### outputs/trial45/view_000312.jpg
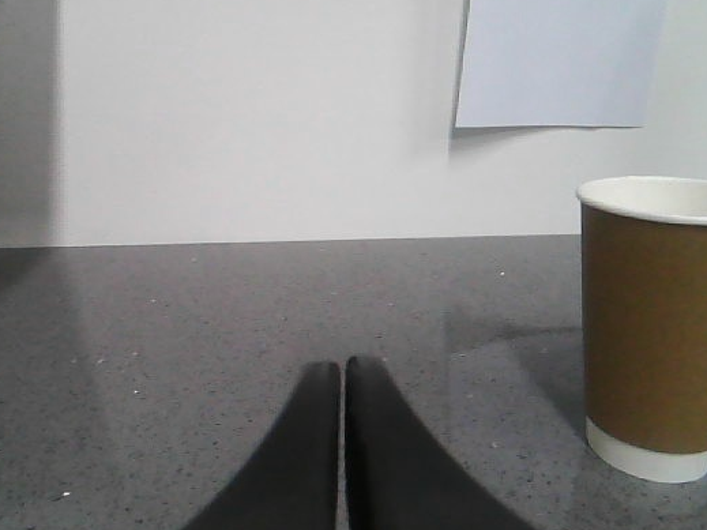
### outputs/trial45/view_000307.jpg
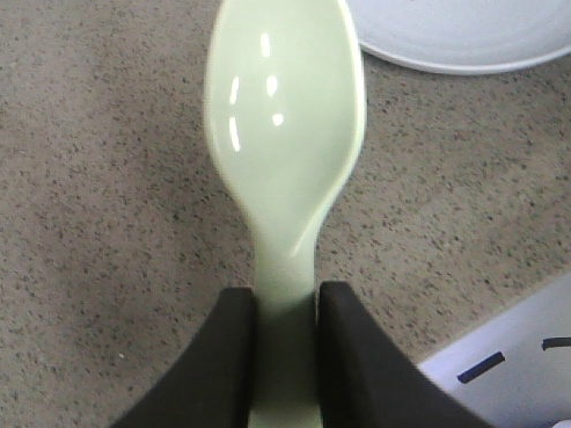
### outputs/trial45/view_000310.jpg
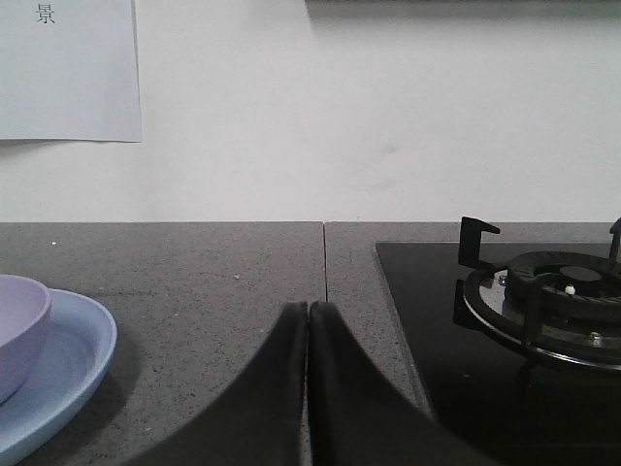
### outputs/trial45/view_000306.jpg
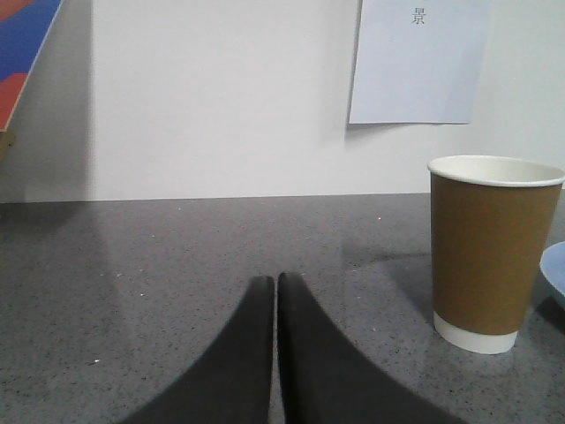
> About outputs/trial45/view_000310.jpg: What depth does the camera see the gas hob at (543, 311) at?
roughly 37.6 centimetres
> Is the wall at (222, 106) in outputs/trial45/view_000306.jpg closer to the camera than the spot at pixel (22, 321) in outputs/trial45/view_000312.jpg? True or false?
false
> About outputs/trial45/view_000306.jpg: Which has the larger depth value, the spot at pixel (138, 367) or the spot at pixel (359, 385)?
the spot at pixel (138, 367)
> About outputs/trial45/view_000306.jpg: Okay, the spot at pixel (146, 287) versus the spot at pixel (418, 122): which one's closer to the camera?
the spot at pixel (146, 287)
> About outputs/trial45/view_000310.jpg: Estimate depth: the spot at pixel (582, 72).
roughly 63.4 centimetres
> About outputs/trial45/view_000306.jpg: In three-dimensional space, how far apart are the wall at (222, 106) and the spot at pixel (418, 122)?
roughly 30.0 centimetres
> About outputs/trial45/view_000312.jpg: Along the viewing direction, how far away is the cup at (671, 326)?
roughly 29.2 centimetres
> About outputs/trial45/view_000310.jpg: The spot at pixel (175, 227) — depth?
roughly 63.2 centimetres
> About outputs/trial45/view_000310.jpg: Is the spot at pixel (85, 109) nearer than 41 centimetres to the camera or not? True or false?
false
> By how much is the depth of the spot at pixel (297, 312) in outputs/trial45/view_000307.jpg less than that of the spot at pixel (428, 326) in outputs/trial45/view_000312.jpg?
37.7 centimetres
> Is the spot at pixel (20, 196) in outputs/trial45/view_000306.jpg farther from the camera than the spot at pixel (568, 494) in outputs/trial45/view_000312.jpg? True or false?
true
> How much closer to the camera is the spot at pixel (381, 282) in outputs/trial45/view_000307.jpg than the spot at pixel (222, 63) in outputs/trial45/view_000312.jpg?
33.4 centimetres
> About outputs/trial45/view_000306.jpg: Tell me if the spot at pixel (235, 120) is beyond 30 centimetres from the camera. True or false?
true
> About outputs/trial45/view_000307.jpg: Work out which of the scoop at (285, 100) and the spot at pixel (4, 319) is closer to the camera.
the scoop at (285, 100)
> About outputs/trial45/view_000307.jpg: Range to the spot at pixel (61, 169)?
roughly 33.0 centimetres
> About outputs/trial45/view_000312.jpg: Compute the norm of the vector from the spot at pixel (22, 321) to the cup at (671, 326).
roughly 41.8 centimetres
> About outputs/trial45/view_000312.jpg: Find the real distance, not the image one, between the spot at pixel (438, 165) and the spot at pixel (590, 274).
roughly 37.3 centimetres
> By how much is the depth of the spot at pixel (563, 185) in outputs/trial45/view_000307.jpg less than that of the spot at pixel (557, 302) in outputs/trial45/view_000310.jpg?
7.5 centimetres
